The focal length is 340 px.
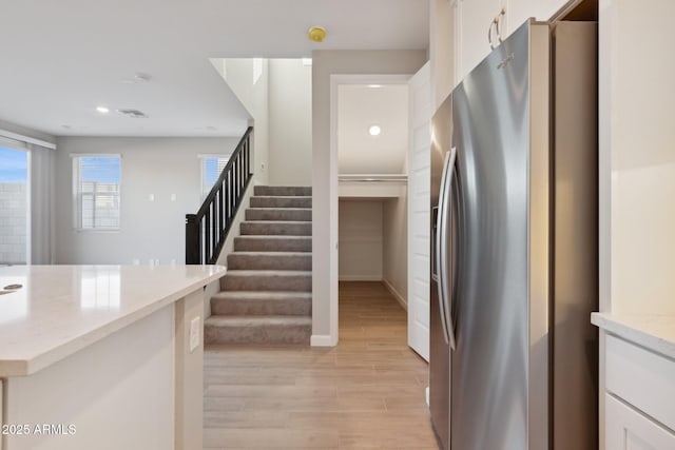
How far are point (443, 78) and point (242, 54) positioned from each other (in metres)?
2.06

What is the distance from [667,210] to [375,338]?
2641 millimetres

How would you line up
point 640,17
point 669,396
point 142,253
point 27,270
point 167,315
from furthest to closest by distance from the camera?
1. point 142,253
2. point 27,270
3. point 167,315
4. point 640,17
5. point 669,396

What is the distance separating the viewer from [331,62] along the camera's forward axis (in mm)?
3068

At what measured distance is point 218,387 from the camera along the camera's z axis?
2.25 m

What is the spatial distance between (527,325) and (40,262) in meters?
7.72

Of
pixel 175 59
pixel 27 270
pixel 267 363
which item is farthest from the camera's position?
pixel 175 59

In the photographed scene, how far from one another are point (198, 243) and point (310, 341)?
1.39m

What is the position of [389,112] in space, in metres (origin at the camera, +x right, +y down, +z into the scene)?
(0.73, -1.59, 4.71)

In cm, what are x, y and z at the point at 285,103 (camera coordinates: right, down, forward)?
(-96, -224, 618)

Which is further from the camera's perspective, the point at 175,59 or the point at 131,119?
the point at 131,119

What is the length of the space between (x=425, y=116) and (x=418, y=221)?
86 centimetres

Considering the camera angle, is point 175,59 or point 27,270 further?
point 175,59

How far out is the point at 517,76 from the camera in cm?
95

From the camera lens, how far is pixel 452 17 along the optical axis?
2088mm

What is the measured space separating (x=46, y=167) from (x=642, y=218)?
811cm

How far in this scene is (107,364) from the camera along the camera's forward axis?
78 centimetres

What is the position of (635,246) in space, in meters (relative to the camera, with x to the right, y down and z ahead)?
(0.74, 0.05, 0.83)

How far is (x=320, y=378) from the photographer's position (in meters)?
2.39

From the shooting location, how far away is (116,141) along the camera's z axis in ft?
20.8

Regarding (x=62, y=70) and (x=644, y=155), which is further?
(x=62, y=70)

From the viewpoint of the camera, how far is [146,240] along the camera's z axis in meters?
6.30

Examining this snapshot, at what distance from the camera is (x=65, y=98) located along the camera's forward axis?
4.35 m
